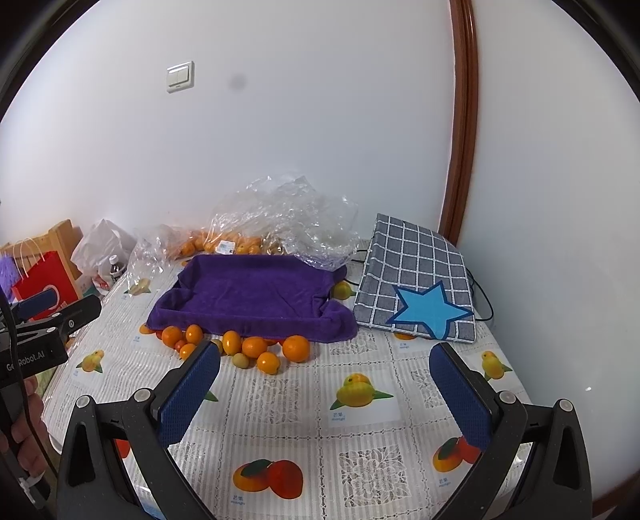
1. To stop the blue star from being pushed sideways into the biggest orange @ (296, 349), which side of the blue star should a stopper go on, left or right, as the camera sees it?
left
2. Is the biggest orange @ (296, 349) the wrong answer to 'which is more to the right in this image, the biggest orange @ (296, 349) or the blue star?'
yes
